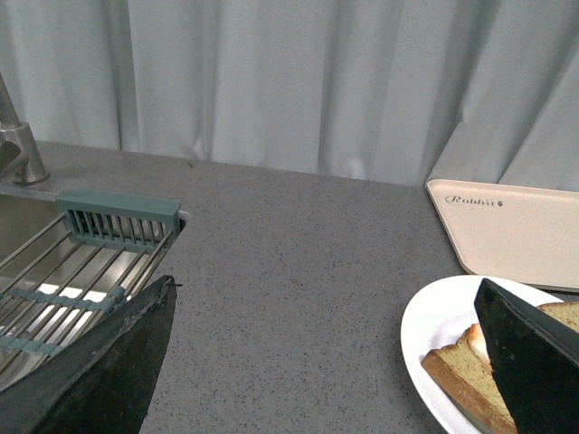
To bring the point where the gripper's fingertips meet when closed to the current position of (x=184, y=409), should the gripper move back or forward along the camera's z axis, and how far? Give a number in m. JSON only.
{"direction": "forward", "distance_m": 0.199}

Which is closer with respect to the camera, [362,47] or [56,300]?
[56,300]

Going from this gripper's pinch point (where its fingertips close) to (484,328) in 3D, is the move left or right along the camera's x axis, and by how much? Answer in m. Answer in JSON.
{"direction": "right", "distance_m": 0.042}

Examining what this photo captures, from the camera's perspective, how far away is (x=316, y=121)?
2.085ft

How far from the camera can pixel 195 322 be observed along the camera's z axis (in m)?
0.378

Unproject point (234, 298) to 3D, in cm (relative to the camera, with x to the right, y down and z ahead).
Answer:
(-6.2, 8.7, 41.0)

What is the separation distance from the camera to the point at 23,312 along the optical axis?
423 millimetres

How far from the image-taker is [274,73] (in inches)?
23.61

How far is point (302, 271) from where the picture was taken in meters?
0.456

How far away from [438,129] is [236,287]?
0.449 m

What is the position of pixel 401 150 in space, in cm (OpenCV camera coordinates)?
(20.1, -12.8, 64.7)

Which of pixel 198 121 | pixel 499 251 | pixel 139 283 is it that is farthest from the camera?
pixel 198 121

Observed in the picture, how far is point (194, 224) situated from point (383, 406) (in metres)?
0.352

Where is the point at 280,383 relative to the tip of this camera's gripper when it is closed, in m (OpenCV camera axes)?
(-0.017, 0.125, 0.223)

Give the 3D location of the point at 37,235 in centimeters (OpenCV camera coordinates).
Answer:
(-37.5, 2.0, 53.3)

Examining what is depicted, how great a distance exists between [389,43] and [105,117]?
534 mm

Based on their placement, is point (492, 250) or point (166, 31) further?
point (166, 31)

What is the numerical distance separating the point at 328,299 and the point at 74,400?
37.1 centimetres

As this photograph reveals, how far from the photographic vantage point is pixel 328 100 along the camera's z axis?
62.3cm

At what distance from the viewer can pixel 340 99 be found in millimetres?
612

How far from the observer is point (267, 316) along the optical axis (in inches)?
15.38

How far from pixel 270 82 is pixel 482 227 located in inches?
16.60

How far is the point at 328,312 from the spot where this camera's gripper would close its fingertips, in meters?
0.312

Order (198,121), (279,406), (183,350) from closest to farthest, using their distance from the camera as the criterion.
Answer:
1. (279,406)
2. (183,350)
3. (198,121)

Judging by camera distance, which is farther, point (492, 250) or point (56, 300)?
point (492, 250)

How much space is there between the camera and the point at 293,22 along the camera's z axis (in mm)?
552

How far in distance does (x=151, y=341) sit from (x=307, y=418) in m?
0.260
